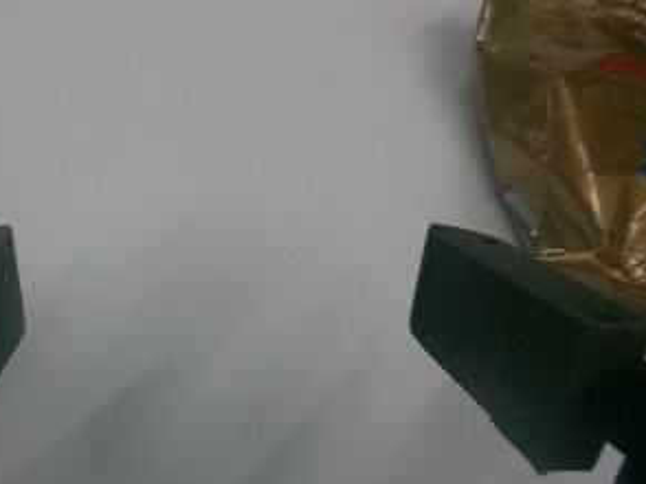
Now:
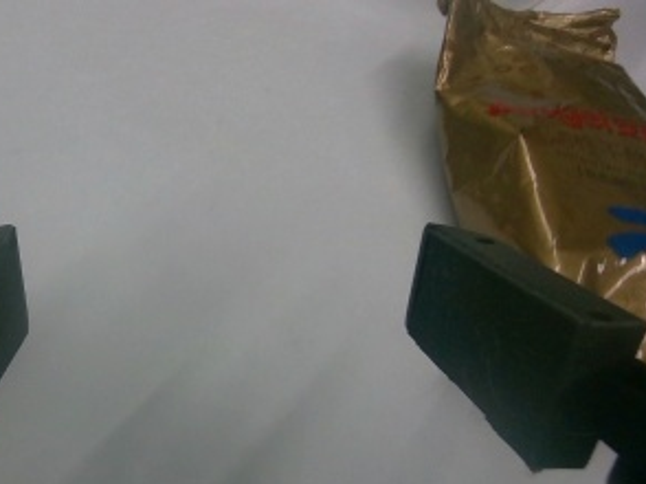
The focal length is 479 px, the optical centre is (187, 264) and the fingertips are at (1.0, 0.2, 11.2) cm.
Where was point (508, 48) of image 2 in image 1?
[550, 6]
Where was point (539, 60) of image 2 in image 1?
[581, 16]
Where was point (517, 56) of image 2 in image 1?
[559, 12]
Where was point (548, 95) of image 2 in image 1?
[588, 46]
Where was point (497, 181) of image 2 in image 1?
[534, 117]
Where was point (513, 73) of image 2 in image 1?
[554, 27]
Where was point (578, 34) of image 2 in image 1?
[623, 0]
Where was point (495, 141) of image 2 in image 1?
[534, 82]
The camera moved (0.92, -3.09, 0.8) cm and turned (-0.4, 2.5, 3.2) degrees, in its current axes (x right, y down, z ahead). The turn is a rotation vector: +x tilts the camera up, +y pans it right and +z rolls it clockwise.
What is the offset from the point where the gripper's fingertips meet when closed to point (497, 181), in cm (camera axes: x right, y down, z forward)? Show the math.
Match in image 1: (534, 117)
Lens distortion: small
Corrected for the turn = (534, 117) rotated by (0.4, -2.5, -3.2) degrees = (495, 100)
Parallax in y = 100 - 181 = -81 px
Pixels from centre = 100 - 264 = -164 px
Depth = (focal length * move down - pixels from centre * move ahead) / parallax = (479 * (-3.09) - (-164) * 0.8) / (-81) = (-1480.11 - (-131.2)) / (-81) = -1348.91 / (-81) = 16.7 cm
Right of the camera ~ 11.0 cm
Down from the camera ~ -2.9 cm
From the fingertips = (right, down, depth) - fingertips = (11.0, -2.9, 16.7) - (1.0, 0.2, 11.2) = (10.0, -3.1, 5.5) cm
Between the fingers? no
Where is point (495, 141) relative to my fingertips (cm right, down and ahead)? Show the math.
Match in image 1: (534, 82)
Lens distortion: small
Corrected for the turn = (534, 82) rotated by (0.4, -2.5, -3.2) degrees = (494, 66)
Parallax in y = 66 - 141 = -75 px
Pixels from centre = 66 - 264 = -198 px
Depth = (focal length * move down - pixels from centre * move ahead) / parallax = (479 * (-3.09) - (-198) * 0.8) / (-75) = (-1480.11 - (-158.4)) / (-75) = -1321.71 / (-75) = 17.6 cm
Right of the camera ~ 11.5 cm
Down from the camera ~ -4.6 cm
From the fingertips = (right, down, depth) - fingertips = (11.5, -4.6, 17.6) - (1.0, 0.2, 11.2) = (10.5, -4.8, 6.4) cm
Between the fingers? no
